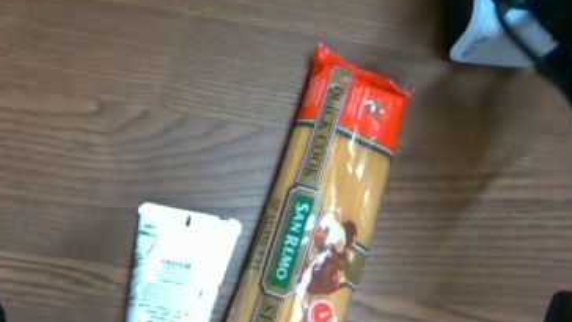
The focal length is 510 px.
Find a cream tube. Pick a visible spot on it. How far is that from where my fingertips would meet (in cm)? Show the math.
Where the fingertips would meet: at (262, 320), depth ≈ 9.5 cm
Cream tube: at (186, 241), depth ≈ 36.9 cm
Forward = object depth - fingertip depth = 36.9 - 9.5 = 27.4 cm
Right of the fingertips ≈ -5.8 cm
Down from the fingertips ≈ 4.0 cm
Total distance = √(forward² + right² + down²) = √(27.4² + (-5.8)² + 4.0²) = 28.3 cm
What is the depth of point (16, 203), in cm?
37.5
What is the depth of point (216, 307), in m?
0.376
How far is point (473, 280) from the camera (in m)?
0.410
